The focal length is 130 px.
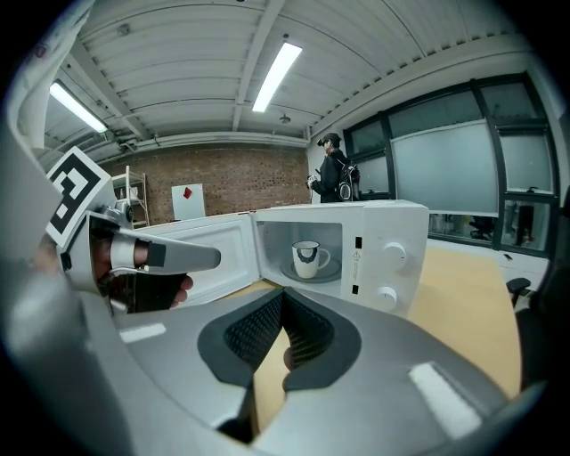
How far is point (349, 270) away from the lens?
25.3 cm

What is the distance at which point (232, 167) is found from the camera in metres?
2.742

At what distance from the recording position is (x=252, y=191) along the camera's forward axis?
3007mm

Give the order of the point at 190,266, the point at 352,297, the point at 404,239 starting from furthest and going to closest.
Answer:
1. the point at 352,297
2. the point at 404,239
3. the point at 190,266

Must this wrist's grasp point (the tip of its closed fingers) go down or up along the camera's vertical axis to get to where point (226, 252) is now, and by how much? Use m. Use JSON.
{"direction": "down", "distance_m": 0.030}

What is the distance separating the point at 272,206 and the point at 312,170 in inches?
56.60

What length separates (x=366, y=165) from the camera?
2.330 m

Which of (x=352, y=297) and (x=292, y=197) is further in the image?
(x=292, y=197)

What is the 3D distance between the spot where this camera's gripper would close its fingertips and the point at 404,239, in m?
0.185

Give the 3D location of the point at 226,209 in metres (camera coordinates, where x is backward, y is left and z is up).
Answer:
(-2.794, 1.292, 0.338)

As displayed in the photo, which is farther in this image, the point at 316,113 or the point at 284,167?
the point at 284,167

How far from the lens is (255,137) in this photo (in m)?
2.594

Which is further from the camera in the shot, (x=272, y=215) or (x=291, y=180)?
(x=291, y=180)

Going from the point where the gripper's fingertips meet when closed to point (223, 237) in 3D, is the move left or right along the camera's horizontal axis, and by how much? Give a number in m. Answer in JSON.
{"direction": "left", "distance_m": 0.179}

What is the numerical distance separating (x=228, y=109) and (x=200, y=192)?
161.4cm

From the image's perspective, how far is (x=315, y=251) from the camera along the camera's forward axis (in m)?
0.352

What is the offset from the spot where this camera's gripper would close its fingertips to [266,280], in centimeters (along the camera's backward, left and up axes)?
(-35.0, 6.1, -14.6)

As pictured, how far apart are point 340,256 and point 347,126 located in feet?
10.297

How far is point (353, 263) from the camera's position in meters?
0.245

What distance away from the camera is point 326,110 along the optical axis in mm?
2257

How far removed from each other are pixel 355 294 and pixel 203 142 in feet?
10.874

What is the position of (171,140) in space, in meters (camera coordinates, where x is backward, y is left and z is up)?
(-1.907, 2.247, 1.671)

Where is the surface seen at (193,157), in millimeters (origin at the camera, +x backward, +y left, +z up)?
(-2357, 1953, 1445)

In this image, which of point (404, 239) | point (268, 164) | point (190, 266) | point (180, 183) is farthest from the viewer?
point (268, 164)

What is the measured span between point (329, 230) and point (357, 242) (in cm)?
33.7

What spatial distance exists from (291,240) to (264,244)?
17.6cm

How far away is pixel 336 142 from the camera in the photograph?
53.16 inches
